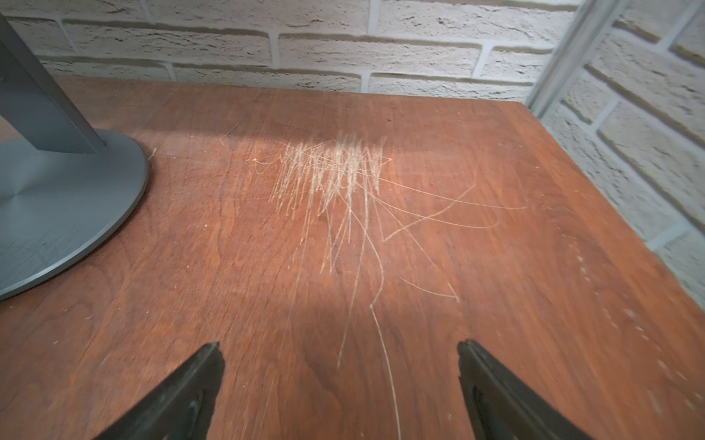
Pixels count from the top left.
- distance from camera to the point at <424, 417>: 0.14 m
- range to the point at <281, 227>: 0.22 m
- camera depth of the point at <125, 132>: 0.30 m
- the point at <486, 291> distance from lens: 0.19 m
- farther object (the point at <276, 275> | the point at <187, 27>): the point at <187, 27>
- the point at <112, 102> distance to camera: 0.34 m
- real distance the point at <281, 227> to the point at <486, 291>: 0.17 m
